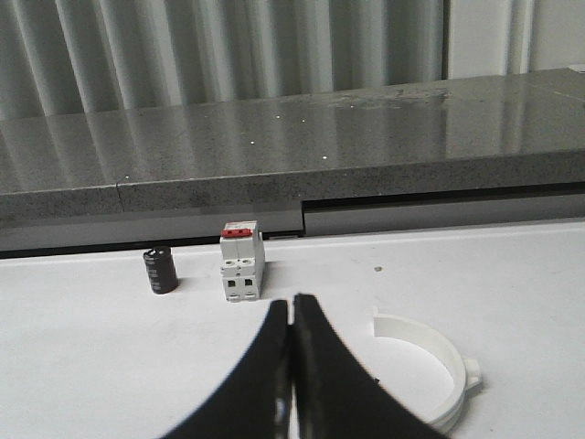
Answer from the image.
i need the depth for pixel (192,246)
Answer in m. Just the number.
0.607
Tell me how far into the scene pixel (74,363) sits, measured from the camera. Answer in m. Just the number.
0.415
So how far away from us is pixel (313,249) in this picture (m)? Just the number.
0.563
Which sits closer to the camera, pixel (443,200) or pixel (497,17), in this frame?
pixel (443,200)
